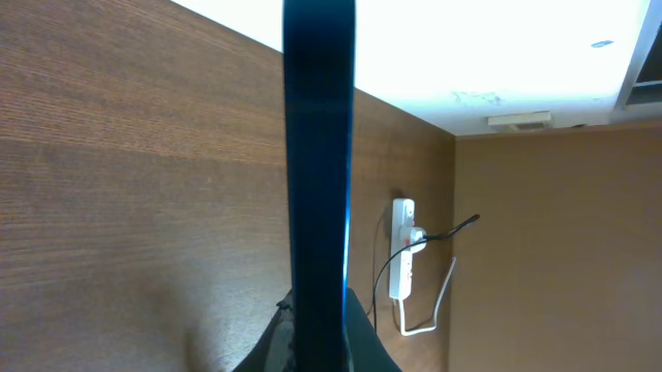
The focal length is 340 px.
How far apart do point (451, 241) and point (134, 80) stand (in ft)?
3.051

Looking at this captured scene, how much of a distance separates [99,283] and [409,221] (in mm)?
551

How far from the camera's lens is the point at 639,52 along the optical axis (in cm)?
39.7

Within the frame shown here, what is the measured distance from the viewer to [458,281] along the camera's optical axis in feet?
3.311

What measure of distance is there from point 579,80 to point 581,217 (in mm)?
480

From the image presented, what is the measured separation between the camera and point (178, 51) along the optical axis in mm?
330

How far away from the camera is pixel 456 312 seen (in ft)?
3.317

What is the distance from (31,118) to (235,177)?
0.184 metres

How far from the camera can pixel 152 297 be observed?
1.028 feet

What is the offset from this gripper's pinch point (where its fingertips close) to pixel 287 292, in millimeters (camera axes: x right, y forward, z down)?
(-59, 359, 110)

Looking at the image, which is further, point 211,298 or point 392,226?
point 392,226

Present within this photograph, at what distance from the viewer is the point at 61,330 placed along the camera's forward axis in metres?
0.259

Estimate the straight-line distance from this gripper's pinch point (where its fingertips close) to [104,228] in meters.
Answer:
0.267

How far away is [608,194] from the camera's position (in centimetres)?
79.6

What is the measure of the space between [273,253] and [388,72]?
1.031ft

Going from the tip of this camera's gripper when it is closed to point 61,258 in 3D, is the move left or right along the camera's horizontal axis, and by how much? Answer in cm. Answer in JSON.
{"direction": "left", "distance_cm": 20.9}

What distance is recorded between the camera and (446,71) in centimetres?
49.4

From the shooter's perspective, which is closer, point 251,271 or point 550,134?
point 251,271

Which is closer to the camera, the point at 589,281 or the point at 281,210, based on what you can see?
the point at 281,210

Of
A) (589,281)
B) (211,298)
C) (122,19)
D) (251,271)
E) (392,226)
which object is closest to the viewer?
(122,19)

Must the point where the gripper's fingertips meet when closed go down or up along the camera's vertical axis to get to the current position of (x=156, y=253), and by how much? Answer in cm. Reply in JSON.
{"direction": "down", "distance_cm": 3.0}

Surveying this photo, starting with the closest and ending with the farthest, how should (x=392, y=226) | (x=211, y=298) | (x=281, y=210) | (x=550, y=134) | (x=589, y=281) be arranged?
(x=211, y=298) → (x=281, y=210) → (x=392, y=226) → (x=589, y=281) → (x=550, y=134)

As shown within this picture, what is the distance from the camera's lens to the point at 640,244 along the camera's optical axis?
2.468 ft

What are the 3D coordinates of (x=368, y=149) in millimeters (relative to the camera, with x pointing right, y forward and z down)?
(68, 619, -69)

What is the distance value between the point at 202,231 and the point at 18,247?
0.476 ft

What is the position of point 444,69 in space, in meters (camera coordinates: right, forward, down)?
(0.165, 0.490, -0.171)

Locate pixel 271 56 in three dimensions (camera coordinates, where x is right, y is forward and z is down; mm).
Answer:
(-77, 428, -166)
